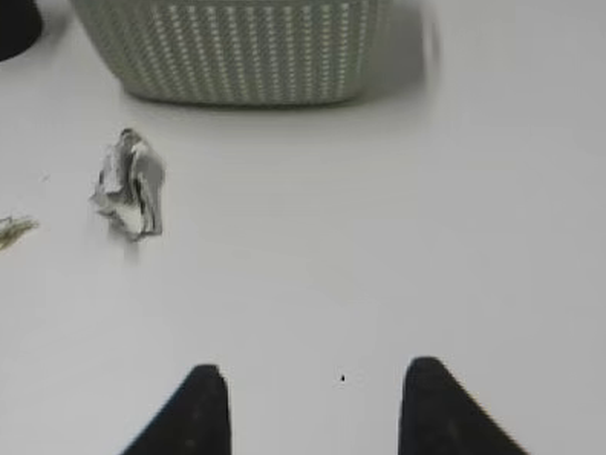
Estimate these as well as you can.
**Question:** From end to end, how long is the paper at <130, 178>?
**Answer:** Around 6.3 cm

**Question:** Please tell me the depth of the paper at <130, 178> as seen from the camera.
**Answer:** Around 43.8 cm

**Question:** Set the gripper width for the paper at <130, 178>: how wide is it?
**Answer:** Around 3.6 cm

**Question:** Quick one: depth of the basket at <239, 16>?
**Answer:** Around 43.0 cm

